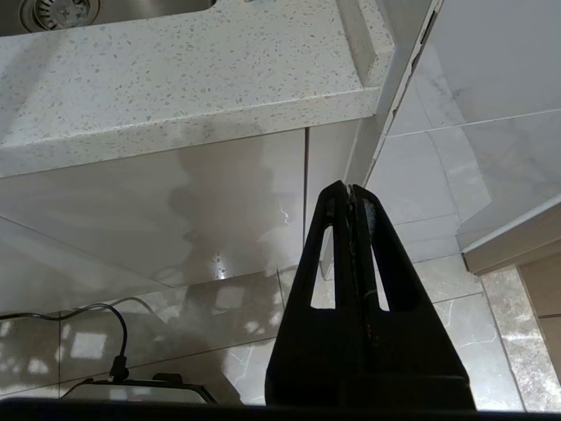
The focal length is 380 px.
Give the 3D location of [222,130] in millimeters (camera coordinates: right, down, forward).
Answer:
(-43, -60, 289)

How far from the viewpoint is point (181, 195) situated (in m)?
0.43

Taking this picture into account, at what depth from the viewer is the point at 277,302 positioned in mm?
984

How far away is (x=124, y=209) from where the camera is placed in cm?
43.9

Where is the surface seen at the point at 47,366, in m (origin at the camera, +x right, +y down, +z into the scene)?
(-0.608, 0.409, 1.036)

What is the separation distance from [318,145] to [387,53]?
0.13 metres

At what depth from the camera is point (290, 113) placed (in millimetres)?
279

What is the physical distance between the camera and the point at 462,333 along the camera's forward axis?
0.91 metres

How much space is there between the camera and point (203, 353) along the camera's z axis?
0.98m

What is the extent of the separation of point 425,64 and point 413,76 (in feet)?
0.04

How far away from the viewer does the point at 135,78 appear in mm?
285

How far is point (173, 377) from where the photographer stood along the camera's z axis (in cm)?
98.1

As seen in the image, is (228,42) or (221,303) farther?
(221,303)

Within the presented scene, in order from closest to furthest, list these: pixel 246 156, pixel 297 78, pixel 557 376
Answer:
1. pixel 297 78
2. pixel 246 156
3. pixel 557 376

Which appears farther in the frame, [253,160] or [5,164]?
[253,160]

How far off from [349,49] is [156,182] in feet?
0.74

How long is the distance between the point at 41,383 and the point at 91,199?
88.5 centimetres

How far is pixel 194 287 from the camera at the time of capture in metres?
1.00

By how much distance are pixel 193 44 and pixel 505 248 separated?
75.9 centimetres

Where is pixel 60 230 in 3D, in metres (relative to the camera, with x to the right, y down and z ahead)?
(-0.257, 0.023, 0.464)

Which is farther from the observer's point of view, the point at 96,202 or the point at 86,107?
the point at 96,202

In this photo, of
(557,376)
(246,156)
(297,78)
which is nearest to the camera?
(297,78)

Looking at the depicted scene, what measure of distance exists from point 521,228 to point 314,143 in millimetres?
573
